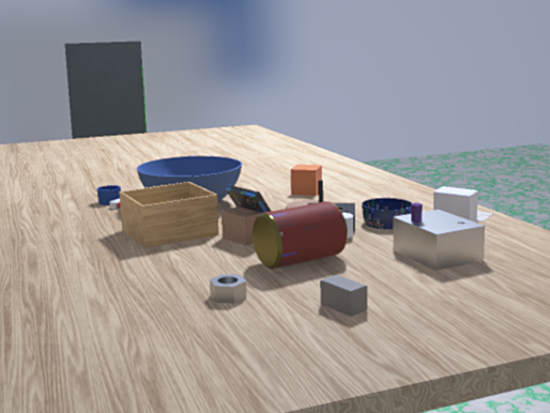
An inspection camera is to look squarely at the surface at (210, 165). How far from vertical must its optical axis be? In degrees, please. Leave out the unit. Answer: 72
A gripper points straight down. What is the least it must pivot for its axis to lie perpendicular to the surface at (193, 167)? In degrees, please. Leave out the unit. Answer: 69
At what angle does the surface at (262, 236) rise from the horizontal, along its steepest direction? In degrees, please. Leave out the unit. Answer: 90
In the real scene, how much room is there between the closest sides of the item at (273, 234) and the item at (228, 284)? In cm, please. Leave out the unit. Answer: 6.7
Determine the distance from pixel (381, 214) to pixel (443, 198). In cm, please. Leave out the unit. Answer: 10.4
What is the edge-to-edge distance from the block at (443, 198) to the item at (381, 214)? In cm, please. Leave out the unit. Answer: 3.2
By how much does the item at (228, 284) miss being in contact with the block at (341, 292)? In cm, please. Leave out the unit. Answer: 8.8
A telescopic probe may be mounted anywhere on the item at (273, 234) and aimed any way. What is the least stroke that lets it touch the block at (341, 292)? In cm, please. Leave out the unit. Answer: 9.6
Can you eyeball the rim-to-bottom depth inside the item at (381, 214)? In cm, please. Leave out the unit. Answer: 2.9
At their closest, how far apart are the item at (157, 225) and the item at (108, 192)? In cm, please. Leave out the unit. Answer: 16.7
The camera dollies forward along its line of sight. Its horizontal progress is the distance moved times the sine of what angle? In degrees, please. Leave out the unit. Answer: 75
